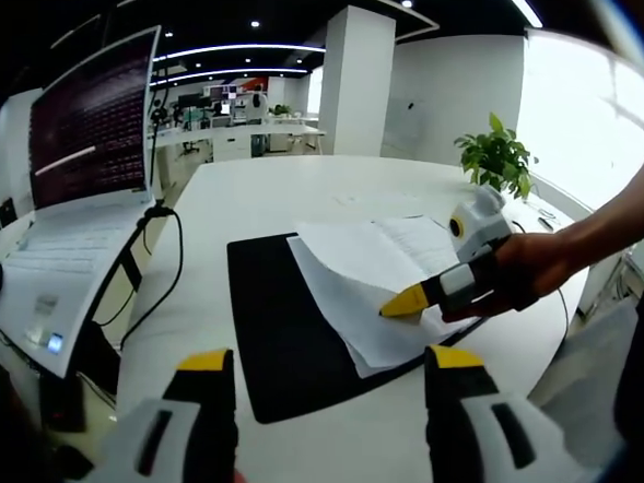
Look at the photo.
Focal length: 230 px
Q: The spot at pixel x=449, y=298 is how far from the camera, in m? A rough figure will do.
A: Estimated at 0.19 m.
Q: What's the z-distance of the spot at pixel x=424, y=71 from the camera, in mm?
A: Roughly 2404 mm from the viewpoint.
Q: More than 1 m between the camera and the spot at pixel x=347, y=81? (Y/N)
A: Y
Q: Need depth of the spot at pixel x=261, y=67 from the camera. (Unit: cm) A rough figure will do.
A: The spot at pixel x=261, y=67 sits about 529 cm away.
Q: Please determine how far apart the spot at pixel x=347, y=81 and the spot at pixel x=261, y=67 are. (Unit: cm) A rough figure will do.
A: 491 cm
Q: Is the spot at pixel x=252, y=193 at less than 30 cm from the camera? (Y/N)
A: N
